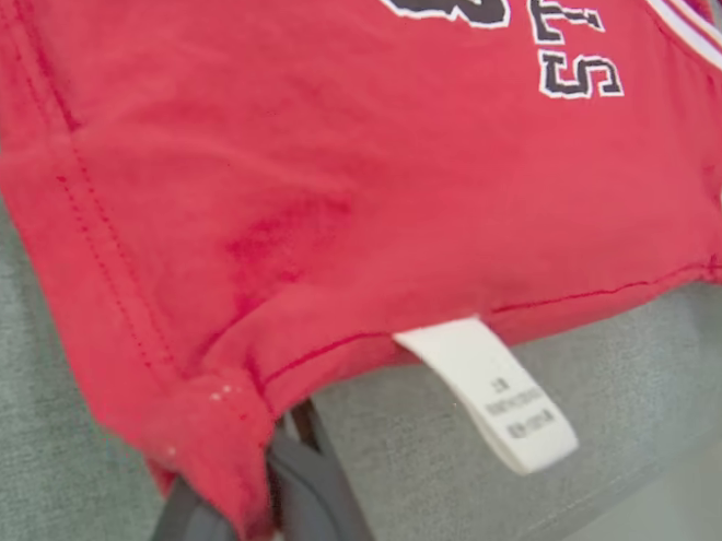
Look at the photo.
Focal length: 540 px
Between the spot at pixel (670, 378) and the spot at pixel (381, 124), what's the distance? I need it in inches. 7.1 inches
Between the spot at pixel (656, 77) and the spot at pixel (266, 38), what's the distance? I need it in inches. 8.7 inches
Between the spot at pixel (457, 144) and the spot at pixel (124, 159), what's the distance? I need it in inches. 4.3 inches
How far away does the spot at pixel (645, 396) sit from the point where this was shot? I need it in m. 0.245 meters
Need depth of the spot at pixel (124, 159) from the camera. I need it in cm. 10.8 centimeters
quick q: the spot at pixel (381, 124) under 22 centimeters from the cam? yes
